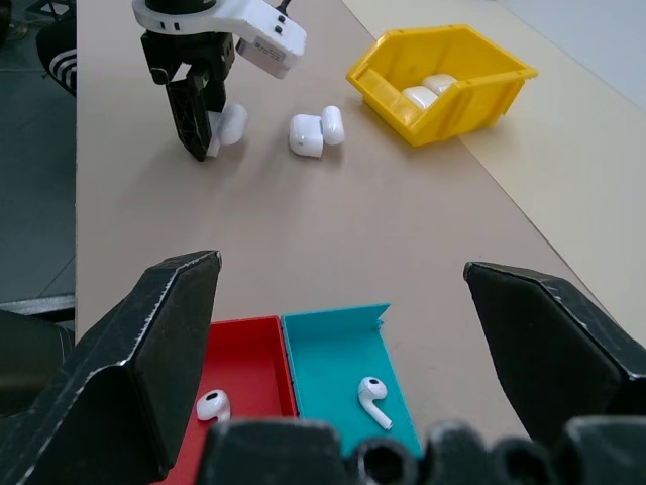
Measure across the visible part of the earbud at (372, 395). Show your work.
Physical span ≈ 2.5 cm
Edges: (370, 377), (377, 422)
Apparent span = sqrt((377 - 370)^2 + (422 - 377)^2) = 46 px
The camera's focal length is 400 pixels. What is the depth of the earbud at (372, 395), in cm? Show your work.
Depth = focal length * physical span / apparent span = 400 * 2.5 / 46 = 21.7 cm
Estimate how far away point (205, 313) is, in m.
0.09
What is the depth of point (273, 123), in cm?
40.9
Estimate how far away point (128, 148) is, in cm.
35.0
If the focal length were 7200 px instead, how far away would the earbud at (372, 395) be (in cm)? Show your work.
Depth = focal length * physical span / apparent span = 7200 * 2.5 / 46 = 391.3 cm
